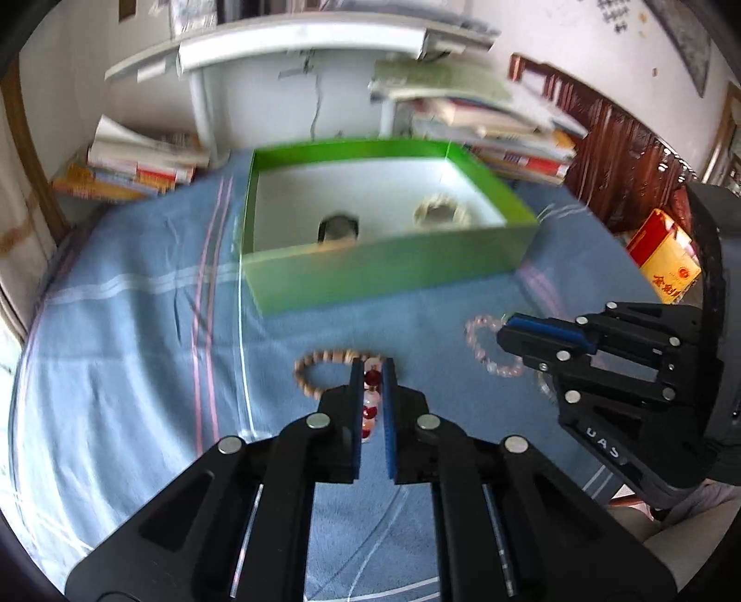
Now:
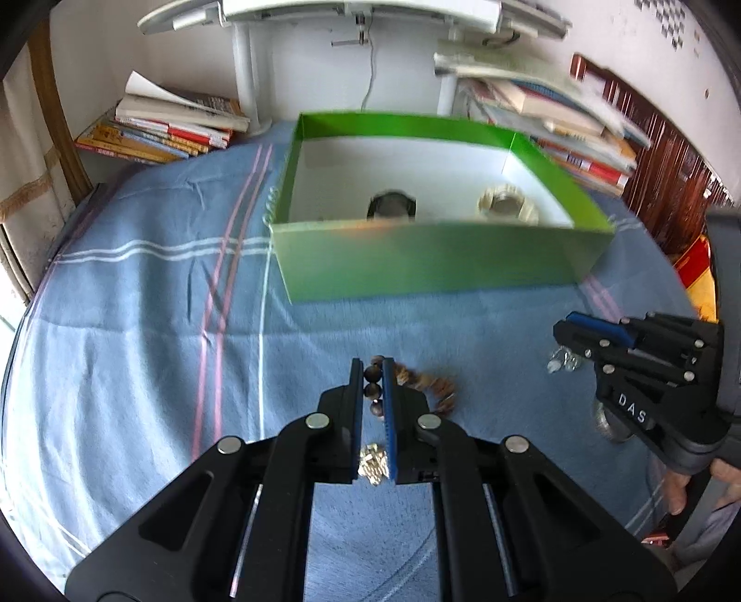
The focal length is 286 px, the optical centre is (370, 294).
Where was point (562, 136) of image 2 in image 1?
[495, 139]
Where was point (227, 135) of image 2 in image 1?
[191, 171]
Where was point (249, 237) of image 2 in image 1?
[221, 263]
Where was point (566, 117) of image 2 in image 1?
[498, 122]
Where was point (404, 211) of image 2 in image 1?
[349, 231]
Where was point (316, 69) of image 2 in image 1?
[266, 99]
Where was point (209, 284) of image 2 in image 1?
[193, 308]
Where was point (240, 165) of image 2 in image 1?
[205, 199]
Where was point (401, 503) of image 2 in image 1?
[370, 468]
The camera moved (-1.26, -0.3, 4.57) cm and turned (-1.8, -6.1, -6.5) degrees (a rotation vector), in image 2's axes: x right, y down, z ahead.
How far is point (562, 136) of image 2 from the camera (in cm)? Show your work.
Same point in image 1: (495, 139)
Lens distortion: too large to triangulate
Depth by eye ≈ 28.6 cm
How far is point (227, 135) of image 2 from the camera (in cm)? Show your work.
Same point in image 1: (191, 171)
Lens distortion: too large to triangulate
Depth by eye ≈ 34.0 cm
